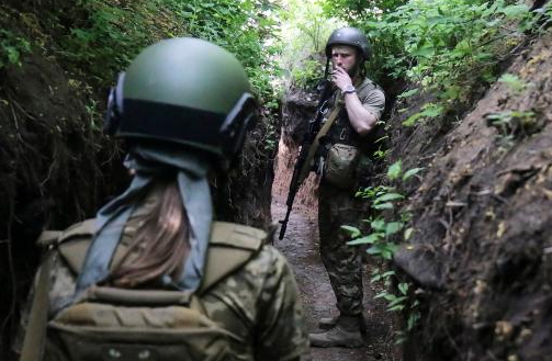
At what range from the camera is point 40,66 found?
152 inches

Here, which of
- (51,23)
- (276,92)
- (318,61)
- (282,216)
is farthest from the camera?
(282,216)

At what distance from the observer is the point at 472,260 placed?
8.29 ft

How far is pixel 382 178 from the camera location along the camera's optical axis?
20.4 ft

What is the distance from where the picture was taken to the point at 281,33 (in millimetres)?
11533

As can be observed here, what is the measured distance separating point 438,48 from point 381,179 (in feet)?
5.49

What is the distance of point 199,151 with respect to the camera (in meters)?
2.41

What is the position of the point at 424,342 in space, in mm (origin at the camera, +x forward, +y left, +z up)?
(3114, -689, -751)

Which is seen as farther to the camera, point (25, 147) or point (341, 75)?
point (341, 75)

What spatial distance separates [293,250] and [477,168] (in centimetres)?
769

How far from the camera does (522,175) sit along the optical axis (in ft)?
8.24

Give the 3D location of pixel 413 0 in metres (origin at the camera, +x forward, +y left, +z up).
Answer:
(5.17, -1.09, 1.43)

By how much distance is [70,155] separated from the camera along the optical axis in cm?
383

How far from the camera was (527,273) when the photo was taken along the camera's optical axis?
2.16 m

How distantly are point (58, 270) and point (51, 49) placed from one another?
2184mm

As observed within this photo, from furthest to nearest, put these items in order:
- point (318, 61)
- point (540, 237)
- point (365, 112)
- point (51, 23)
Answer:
point (318, 61)
point (365, 112)
point (51, 23)
point (540, 237)

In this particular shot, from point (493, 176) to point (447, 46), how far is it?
245 centimetres

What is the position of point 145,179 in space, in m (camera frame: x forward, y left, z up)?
(2.38, 0.45, 0.01)

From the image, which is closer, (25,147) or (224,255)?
(224,255)

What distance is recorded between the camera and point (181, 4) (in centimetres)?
622

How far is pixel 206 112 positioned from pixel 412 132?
3.75 m

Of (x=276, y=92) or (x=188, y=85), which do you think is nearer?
(x=188, y=85)

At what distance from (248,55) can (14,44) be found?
138 inches
